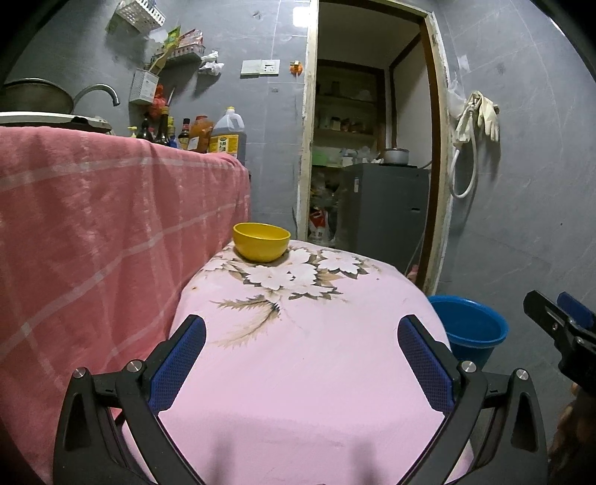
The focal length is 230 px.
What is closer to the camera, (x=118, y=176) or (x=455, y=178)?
(x=118, y=176)

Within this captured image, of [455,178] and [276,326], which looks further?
[455,178]

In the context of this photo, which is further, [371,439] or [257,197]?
[257,197]

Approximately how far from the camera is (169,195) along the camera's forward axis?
29.2 cm

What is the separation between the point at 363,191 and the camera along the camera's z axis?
1.264m

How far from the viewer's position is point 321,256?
21.62 inches

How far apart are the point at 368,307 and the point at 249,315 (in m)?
0.200

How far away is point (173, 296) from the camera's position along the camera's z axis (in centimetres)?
32.7

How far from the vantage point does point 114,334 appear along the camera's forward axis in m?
0.188

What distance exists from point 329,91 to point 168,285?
7.531ft

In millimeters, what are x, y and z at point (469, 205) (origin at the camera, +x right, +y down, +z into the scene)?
(838, -229, 881)

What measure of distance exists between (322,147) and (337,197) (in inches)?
26.32

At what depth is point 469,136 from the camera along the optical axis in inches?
28.10

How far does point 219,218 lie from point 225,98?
0.650 meters

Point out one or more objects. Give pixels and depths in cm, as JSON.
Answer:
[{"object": "open doorway", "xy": [372, 130], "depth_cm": 195.6}, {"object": "grey tiled wall", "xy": [260, 157], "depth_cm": 87.6}]

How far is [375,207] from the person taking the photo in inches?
51.08

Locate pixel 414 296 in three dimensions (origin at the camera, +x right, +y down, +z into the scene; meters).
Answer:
(0.232, 0.090, 0.415)

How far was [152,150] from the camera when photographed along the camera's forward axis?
22.7cm
